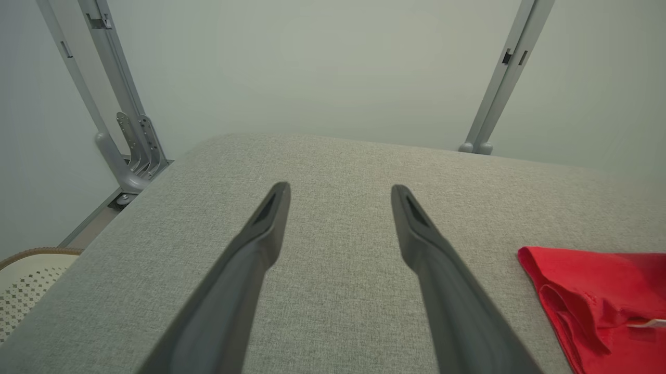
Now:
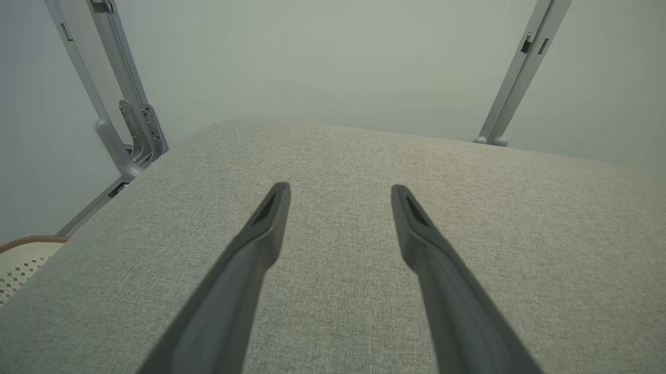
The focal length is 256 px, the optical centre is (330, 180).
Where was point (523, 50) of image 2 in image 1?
[504, 61]
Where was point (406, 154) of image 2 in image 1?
[393, 165]
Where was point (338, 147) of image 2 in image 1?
[330, 160]
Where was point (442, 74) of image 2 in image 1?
[428, 85]
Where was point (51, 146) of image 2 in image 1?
[53, 160]
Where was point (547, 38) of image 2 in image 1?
[526, 50]
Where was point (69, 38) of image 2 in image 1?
[69, 55]
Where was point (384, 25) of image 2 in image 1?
[372, 40]
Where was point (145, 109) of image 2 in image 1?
[143, 120]
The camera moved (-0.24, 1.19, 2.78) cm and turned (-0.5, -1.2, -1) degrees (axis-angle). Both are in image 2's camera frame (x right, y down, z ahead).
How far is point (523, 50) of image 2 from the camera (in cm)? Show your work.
Match in image 1: (504, 61)
Lens distortion: too large to triangulate
Depth by eye: about 54.4 cm
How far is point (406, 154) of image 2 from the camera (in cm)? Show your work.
Match in image 1: (393, 165)
Lens distortion: small
With the camera's turn undone = (393, 165) rotated by (0.5, 1.2, 1) degrees = (399, 164)
Disparity in y = 164 - 154 = 10 px
Pixels from centre = 164 - 180 = -16 px
Depth = (focal length * move down - pixels from centre * move ahead) / disparity = (256 * 1.19 - (-16) * 2.78) / 10 = (304.64 - (-44.48)) / 10 = 349.12 / 10 = 34.9 cm
